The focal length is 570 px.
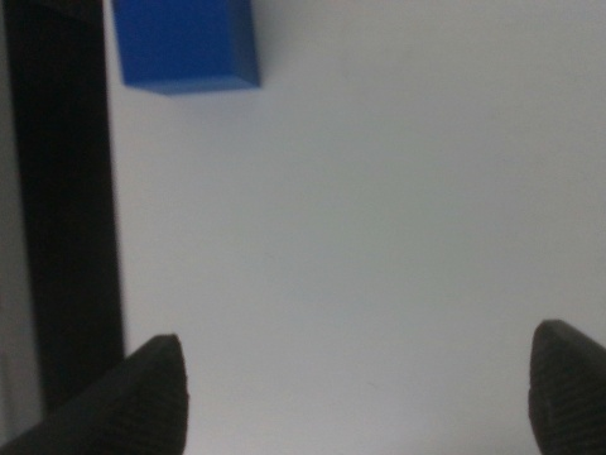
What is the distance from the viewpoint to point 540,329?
11.2 cm

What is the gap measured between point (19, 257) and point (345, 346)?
0.20 metres

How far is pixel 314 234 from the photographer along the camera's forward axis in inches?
12.11

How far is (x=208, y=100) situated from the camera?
0.30 m

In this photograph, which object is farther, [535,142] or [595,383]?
[535,142]

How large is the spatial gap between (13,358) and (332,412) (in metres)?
0.19

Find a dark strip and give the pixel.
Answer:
(59,190)

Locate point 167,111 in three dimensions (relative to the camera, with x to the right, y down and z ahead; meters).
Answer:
(-0.072, -0.061, 0.310)

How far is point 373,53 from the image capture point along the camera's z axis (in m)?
0.28

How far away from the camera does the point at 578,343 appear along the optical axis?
101mm

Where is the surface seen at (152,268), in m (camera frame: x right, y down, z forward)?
(-0.084, 0.023, 0.326)

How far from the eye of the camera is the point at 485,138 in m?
0.28

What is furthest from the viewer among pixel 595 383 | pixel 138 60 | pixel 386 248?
pixel 386 248

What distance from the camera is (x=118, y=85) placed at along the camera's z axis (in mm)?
308

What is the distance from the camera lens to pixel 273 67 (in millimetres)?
296

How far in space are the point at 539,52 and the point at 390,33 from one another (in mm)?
72

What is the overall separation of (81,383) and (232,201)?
146 millimetres

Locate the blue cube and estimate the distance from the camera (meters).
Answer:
(183, 46), 0.243 meters
